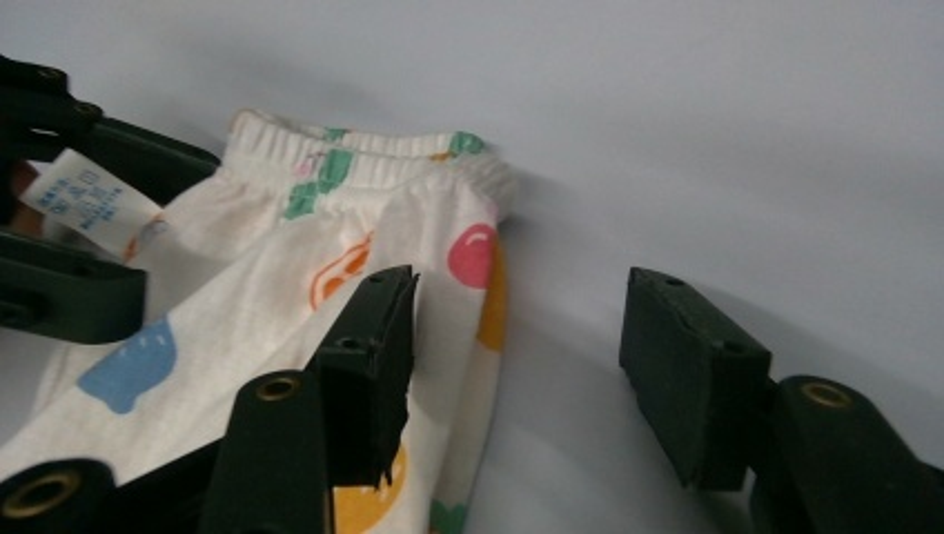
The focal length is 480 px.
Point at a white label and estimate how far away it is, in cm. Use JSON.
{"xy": [76, 192], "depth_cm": 14.1}
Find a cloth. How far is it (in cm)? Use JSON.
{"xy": [328, 205], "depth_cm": 13.6}
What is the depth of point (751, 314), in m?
0.104
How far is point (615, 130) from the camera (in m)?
0.137
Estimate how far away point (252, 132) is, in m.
0.146
